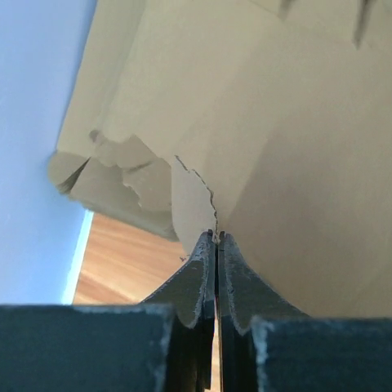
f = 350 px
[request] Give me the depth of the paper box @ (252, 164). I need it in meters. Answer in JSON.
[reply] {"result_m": 0.309}
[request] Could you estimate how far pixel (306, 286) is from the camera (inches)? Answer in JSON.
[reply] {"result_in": 10.8}
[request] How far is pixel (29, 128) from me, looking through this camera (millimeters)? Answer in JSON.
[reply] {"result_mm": 455}
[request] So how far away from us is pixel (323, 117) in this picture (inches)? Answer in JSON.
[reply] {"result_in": 11.0}
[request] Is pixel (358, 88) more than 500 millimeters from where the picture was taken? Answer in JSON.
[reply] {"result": false}
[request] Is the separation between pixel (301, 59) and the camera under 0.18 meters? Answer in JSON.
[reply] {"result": false}
